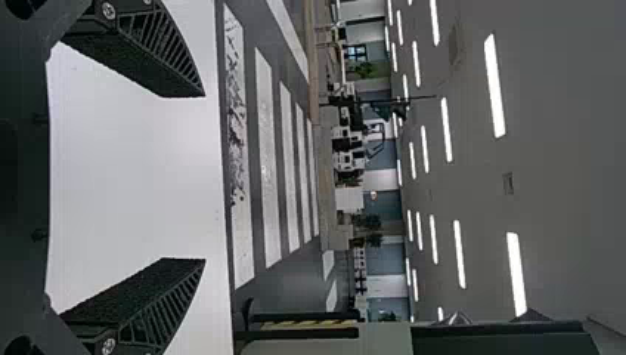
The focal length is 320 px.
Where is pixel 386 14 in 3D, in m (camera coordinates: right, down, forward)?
(2.555, -6.084, 11.986)

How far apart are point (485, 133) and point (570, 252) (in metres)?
2.093

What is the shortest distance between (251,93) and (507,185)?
310.3 cm

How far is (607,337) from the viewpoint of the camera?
2194 mm

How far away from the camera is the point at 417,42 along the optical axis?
27.072 ft

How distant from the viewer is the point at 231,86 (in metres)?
2.572

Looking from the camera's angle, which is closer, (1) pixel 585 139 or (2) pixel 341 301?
(1) pixel 585 139

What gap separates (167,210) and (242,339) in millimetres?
2072

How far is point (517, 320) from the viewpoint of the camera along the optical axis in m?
1.506

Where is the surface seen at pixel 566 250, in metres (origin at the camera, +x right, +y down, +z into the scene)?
(2.157, 0.648, 2.761)

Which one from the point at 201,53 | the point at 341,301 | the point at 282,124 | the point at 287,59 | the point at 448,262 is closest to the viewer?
the point at 201,53

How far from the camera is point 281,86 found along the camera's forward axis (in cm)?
421.5

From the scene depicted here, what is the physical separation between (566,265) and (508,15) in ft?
8.713

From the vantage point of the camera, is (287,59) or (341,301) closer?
(287,59)

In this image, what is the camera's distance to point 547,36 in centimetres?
283.6

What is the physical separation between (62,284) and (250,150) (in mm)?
2661

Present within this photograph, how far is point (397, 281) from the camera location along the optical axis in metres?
12.498

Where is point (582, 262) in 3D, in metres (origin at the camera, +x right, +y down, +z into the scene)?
(2.123, 0.694, 2.552)

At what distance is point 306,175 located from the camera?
5439mm

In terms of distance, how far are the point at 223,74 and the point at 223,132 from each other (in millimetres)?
462

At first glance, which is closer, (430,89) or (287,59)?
(287,59)

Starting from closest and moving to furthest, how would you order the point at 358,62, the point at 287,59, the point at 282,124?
1. the point at 282,124
2. the point at 287,59
3. the point at 358,62

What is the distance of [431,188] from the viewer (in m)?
8.134
